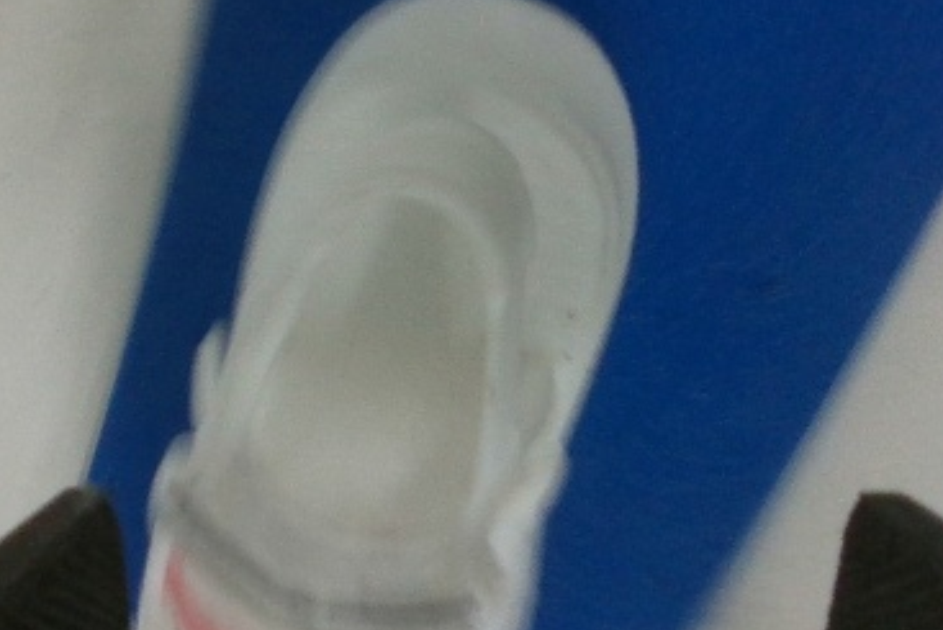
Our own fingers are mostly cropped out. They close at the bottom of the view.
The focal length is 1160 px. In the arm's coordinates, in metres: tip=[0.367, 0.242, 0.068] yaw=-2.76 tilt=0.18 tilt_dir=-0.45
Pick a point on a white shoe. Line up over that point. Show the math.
White shoe: at (358, 484)
Where the gripper would land: (490, 435)
Offset right in the image ~ -0.020 m
Offset up in the image ~ -0.008 m
Image right, in the arm's axes = (cos(yaw), sin(yaw)) = (cos(-2.76), sin(-2.76)) = (-0.928, -0.372)
Image up, in the arm's axes = (-sin(yaw), cos(yaw)) = (0.372, -0.928)
Move = offset right * image right + offset up * image up = -0.020 * (-0.928, -0.372) + (-0.008) * (0.372, -0.928) = (0.016, 0.015) m
Target = tip + move = (0.367, 0.242) + (0.016, 0.015) = (0.383, 0.257) m
Distance to move = sqrt(0.016**2 + 0.015**2) = 0.022 m
Lined up before moving (within 0.02 m)? 0.022 >= 0.02, so no
